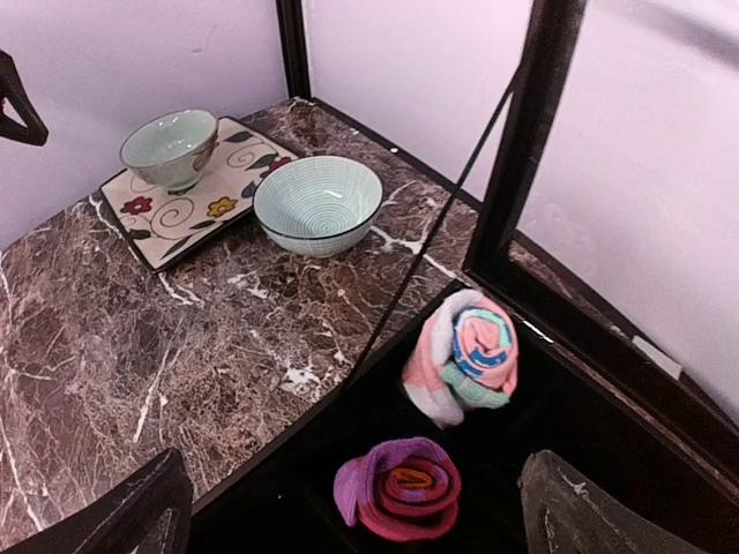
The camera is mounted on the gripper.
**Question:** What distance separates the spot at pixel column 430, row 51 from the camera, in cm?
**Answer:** 36.7 cm.

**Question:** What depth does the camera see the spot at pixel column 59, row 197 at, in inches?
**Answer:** Depth: 18.2 in.

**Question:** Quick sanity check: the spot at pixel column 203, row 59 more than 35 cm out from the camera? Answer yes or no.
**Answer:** yes

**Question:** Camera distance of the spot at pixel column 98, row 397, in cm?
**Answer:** Looks like 27.5 cm.

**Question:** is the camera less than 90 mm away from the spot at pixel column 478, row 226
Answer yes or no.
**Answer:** no

